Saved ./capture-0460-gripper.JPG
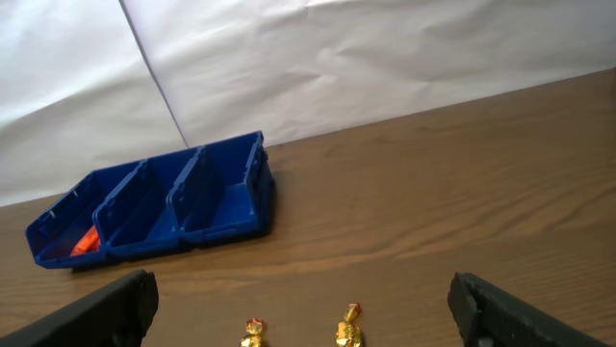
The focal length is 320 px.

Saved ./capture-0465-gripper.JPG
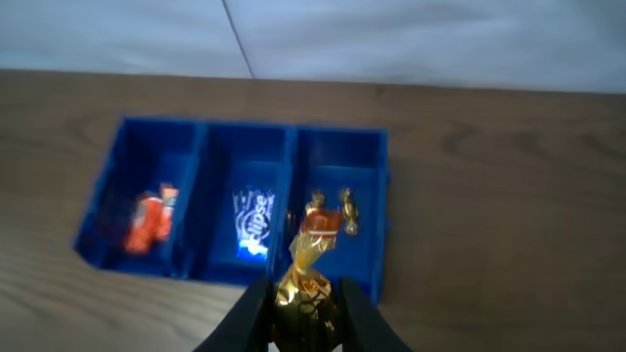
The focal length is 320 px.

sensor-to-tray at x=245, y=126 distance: 34.7 cm
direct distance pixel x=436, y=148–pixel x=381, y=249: 18.1 cm
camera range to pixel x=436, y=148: 40.3 cm
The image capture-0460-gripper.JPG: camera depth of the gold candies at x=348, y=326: 25.1 cm
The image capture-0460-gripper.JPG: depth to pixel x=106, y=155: 63.2 cm
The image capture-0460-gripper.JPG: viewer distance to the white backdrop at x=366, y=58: 54.3 cm
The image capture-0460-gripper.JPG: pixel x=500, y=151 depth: 42.0 cm
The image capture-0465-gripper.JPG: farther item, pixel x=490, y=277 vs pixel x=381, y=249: Pixel x=490, y=277
